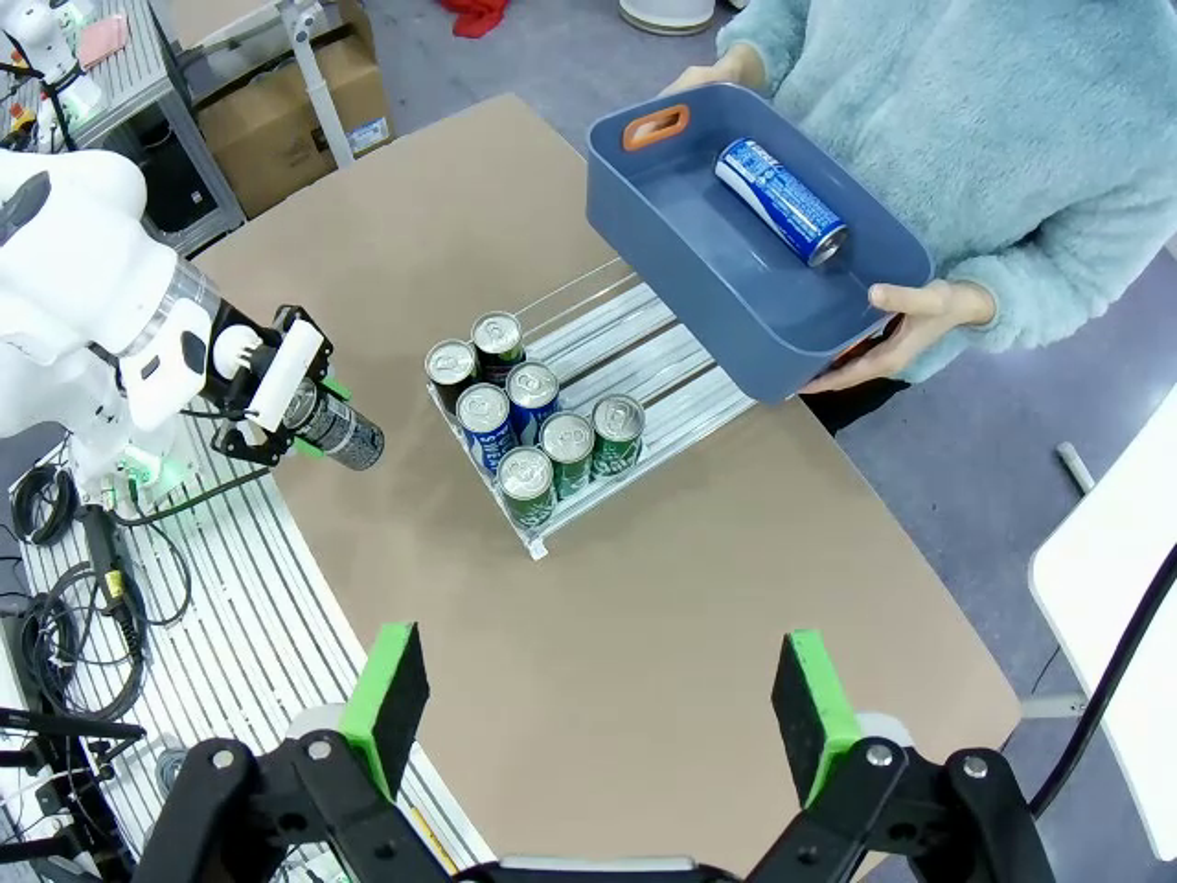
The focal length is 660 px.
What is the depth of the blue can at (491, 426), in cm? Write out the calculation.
Physical size ≈ 4.2 cm
Opposite edges: (465, 435), (507, 421)
Apparent size = sqrt((507 - 465)^2 + (435 - 421)^2) = 44 px
Depth = focal length * physical size / apparent size = 660 * 4.2 / 44 = 63.0 cm
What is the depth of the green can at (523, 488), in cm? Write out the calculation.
Physical size ≈ 4.7 cm
Opposite edges: (501, 491), (552, 485)
Apparent size = sqrt((552 - 501)^2 + (491 - 485)^2) = 51 px
Depth = focal length * physical size / apparent size = 660 * 4.7 / 51 = 60.8 cm
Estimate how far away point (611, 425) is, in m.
0.63
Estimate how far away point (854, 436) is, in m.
1.74
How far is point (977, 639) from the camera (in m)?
0.69
